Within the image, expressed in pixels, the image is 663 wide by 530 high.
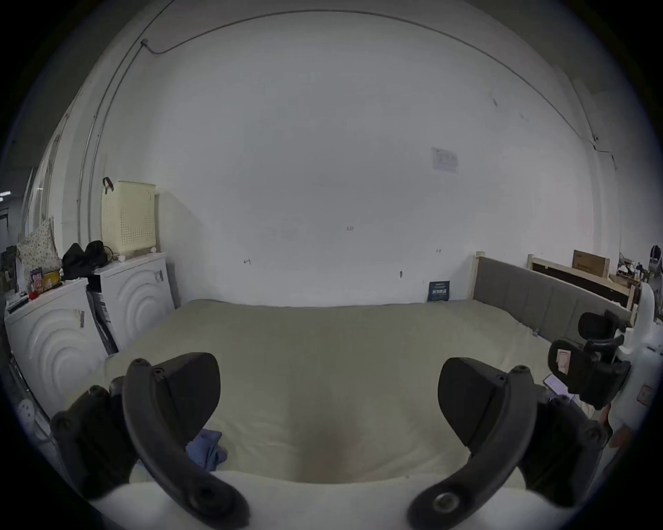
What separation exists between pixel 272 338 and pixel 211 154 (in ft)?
3.958

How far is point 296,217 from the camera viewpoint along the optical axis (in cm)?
112.0

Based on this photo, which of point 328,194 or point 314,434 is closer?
point 314,434

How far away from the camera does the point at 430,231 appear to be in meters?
1.163

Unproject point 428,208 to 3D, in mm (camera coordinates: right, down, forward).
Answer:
(624, -371, 1133)

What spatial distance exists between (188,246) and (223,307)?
514mm

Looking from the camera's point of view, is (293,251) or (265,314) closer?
(265,314)

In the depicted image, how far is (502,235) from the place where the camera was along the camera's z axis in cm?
118.4

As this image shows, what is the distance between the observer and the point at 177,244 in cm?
111.5

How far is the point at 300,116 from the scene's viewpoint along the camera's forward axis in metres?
0.989

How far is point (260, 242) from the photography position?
1139mm

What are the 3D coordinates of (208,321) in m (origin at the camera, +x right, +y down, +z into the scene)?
(-0.647, 0.290, 0.873)

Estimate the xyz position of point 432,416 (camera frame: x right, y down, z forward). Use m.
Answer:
(0.273, 0.409, 0.380)

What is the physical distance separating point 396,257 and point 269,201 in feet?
2.816

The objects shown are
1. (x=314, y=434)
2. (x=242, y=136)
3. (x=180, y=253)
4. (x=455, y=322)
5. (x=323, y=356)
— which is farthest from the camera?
(x=180, y=253)

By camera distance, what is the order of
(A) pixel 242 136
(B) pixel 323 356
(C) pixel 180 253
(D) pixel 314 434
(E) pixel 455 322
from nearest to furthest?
(D) pixel 314 434
(B) pixel 323 356
(E) pixel 455 322
(A) pixel 242 136
(C) pixel 180 253

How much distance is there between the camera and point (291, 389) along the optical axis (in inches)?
19.86

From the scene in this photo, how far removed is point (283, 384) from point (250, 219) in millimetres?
941

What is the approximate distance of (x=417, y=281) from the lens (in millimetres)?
1224

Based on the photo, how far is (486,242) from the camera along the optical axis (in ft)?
3.900

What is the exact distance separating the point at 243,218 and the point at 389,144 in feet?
3.353

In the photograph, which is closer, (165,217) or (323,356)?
(323,356)

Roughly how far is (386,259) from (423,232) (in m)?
0.304
